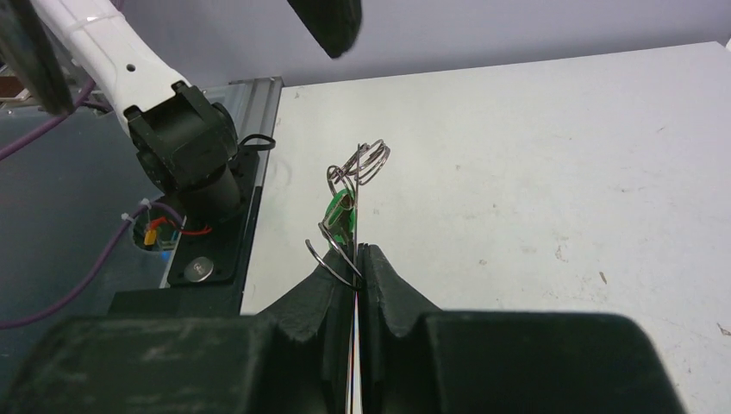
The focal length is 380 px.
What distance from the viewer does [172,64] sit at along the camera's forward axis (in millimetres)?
615

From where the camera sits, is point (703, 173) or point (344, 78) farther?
point (344, 78)

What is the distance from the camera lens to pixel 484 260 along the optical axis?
0.373 meters

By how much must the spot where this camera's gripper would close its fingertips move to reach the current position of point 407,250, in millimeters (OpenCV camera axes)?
(49, 27, 239)

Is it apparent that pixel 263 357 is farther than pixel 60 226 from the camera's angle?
No

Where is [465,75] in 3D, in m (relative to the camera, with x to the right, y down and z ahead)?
(0.164, -0.211, 0.600)

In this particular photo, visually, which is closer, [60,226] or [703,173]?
[703,173]

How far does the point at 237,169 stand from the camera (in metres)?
0.480

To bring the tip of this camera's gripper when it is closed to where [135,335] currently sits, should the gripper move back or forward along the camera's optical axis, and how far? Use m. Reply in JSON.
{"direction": "back", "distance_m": 0.117}

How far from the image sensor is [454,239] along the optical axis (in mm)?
393

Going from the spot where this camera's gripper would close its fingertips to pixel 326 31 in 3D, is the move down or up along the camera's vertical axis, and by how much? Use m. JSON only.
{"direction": "up", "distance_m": 0.065}

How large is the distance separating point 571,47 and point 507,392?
2.413ft

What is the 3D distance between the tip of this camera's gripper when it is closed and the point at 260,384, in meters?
0.114

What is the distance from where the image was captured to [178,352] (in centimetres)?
3.2

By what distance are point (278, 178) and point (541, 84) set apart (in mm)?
418

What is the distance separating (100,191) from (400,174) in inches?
15.55

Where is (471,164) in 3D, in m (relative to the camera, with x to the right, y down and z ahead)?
(0.135, -0.052, 0.465)

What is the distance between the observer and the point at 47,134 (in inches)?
23.31

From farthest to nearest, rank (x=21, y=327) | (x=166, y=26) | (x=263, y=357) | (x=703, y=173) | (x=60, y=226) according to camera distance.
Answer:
(x=166, y=26), (x=60, y=226), (x=703, y=173), (x=21, y=327), (x=263, y=357)

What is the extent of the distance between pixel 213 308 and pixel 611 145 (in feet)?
1.645

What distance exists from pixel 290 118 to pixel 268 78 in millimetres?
126

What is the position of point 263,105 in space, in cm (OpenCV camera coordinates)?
(-15.6, -15.8, 58.5)

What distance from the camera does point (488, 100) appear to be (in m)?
0.549

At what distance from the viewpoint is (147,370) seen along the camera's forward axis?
1.20 inches

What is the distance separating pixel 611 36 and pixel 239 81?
62.6 cm

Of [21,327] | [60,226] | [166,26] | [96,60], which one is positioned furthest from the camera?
[166,26]

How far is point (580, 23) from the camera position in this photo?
0.592 metres
